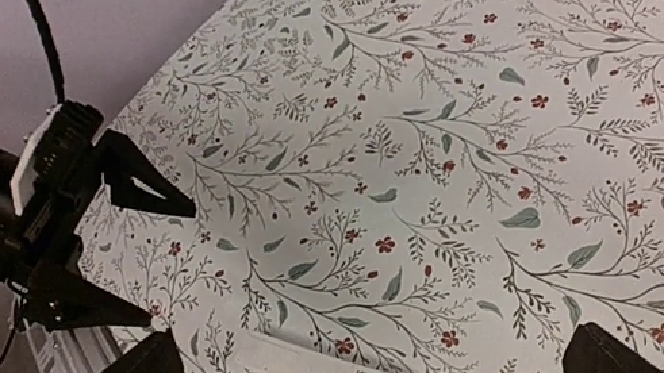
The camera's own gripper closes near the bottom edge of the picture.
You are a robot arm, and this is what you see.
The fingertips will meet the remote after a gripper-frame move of 3.7 centimeters left, 22.3 centimeters down and 15.4 centimeters forward.
